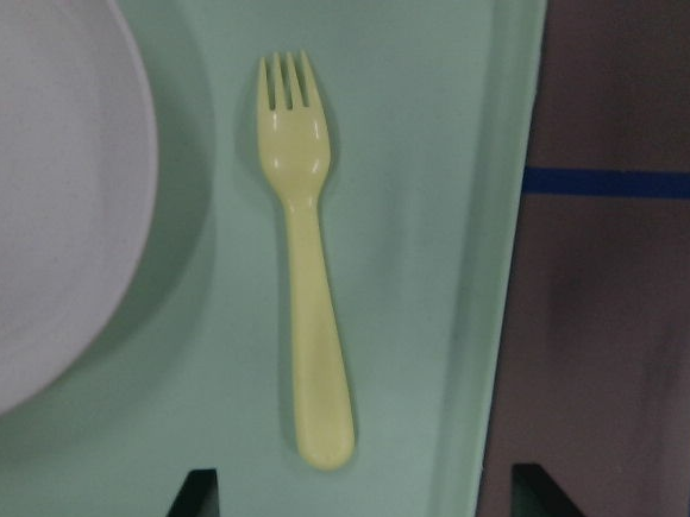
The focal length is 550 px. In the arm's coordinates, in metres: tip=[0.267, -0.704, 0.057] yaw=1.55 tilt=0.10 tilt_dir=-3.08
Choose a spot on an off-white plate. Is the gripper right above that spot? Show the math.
Off-white plate: at (48, 147)
Spot straight below the gripper: (355, 437)
Gap right in the picture ≈ -0.114 m
Gap up in the picture ≈ 0.114 m
Picture right, in the arm's axes = (cos(yaw), sin(yaw)) = (cos(1.55), sin(1.55)) = (0.021, 1.000)
Picture up, in the arm's axes = (-sin(yaw), cos(yaw)) = (-1.000, 0.021)
Move = gap right × picture right + gap up × picture up = -0.114 × (0.021, 1.000) + 0.114 × (-1.000, 0.021) = (-0.116, -0.112) m
Goal = tip + move = (0.267, -0.704) + (-0.116, -0.112) = (0.151, -0.816) m
Length of the move = √((-0.116)² + (-0.112)²) = 0.161 m
Lined up (within 0.02 m)? 0.161 ≥ 0.02, so no
